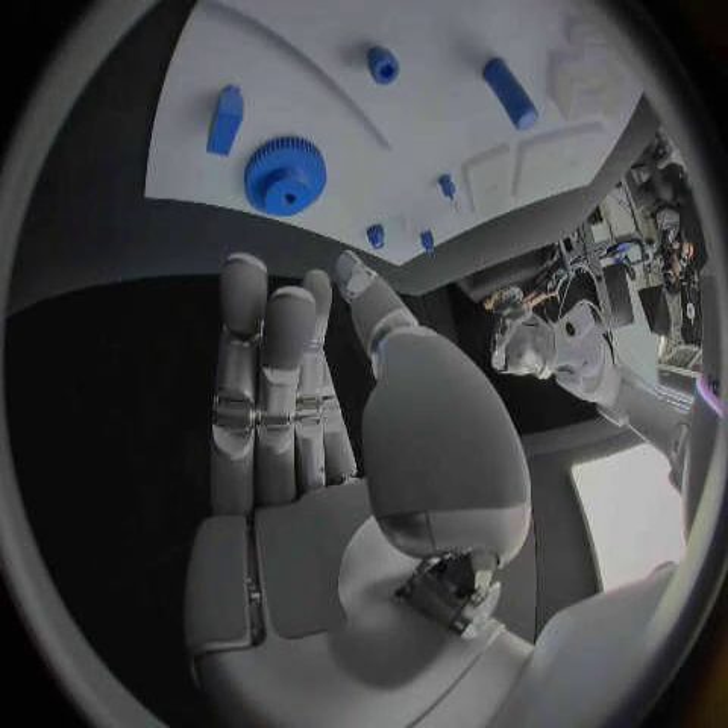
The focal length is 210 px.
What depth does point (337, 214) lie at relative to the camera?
0.191m

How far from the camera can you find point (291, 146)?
9.4 cm

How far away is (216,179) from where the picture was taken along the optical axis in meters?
0.098

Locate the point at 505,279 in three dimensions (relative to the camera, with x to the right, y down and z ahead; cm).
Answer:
(105.5, -48.4, 119.0)

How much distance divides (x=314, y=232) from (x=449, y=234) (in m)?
0.227

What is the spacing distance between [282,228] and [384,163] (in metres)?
0.117

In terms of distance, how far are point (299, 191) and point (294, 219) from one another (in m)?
0.062

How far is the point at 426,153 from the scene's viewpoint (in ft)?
0.433

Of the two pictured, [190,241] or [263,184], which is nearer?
[263,184]

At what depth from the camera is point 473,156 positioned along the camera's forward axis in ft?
0.452

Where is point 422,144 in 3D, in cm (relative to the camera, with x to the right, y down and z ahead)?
(5.1, -13.9, 12.1)

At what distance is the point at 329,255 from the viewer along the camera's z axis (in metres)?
0.285

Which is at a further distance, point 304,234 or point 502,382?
point 502,382

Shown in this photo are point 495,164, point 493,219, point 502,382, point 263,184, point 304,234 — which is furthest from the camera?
point 502,382

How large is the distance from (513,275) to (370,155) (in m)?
1.528

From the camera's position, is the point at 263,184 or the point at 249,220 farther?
the point at 249,220

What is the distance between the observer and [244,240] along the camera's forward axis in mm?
184

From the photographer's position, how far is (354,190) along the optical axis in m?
0.162

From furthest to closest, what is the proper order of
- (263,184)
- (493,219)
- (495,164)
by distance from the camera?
(493,219)
(495,164)
(263,184)

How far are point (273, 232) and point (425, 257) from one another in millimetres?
323

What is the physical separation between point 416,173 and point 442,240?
0.629 feet

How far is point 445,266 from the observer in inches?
19.41

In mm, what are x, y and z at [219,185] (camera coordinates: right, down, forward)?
(-99, -102, 104)
